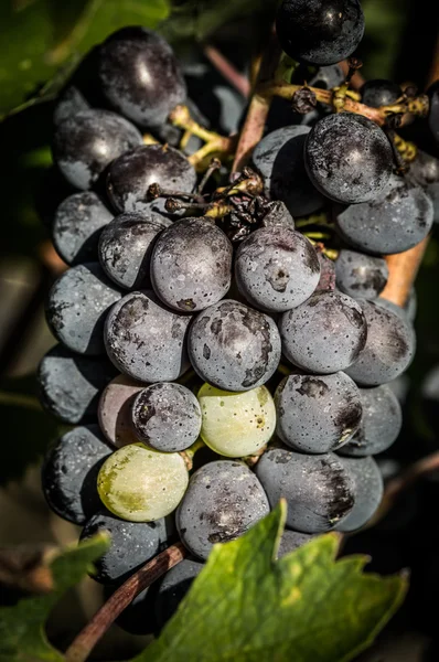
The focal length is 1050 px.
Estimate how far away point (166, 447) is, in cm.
15.8
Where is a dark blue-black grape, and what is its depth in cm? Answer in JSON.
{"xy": [141, 75], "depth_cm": 18.1}
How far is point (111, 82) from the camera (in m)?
0.182
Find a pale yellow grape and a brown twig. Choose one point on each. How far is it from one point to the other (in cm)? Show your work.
Pale yellow grape: pixel (142, 482), depth ~ 15.9 cm
Brown twig: pixel (257, 106), depth ~ 17.2 cm
Difference across the image ~ 6.2 cm
Depth difference = 17.2 - 15.9 = 1.3 cm
Total distance = sqrt(difference across the image**2 + depth difference**2) = sqrt(6.2**2 + 1.3**2) = 6.3 cm
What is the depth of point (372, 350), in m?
0.165
